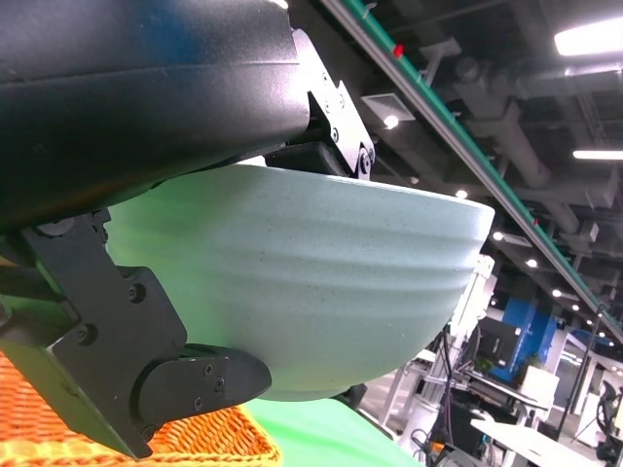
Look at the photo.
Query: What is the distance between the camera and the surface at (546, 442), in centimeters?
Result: around 150.5 cm
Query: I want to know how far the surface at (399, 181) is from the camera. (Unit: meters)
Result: around 5.575 m
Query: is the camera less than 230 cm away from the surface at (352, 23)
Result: no
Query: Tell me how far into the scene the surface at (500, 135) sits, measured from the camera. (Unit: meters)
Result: around 4.028 m
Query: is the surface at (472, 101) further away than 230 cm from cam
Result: yes
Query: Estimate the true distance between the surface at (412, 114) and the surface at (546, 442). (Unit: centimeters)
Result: around 330.8 cm
